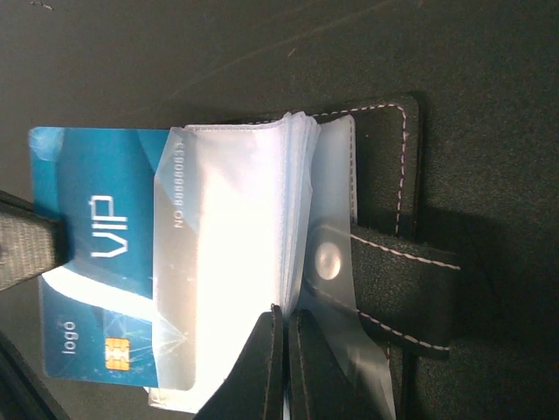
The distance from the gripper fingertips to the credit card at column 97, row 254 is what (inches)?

2.6 inches, roughly.

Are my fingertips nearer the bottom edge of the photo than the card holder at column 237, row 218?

Yes.

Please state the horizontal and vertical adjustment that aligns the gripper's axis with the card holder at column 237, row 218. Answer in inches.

Move 0.6 inches to the left and 1.0 inches up.

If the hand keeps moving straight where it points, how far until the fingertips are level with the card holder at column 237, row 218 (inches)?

Close to 0.7 inches.

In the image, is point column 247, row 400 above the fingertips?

No.

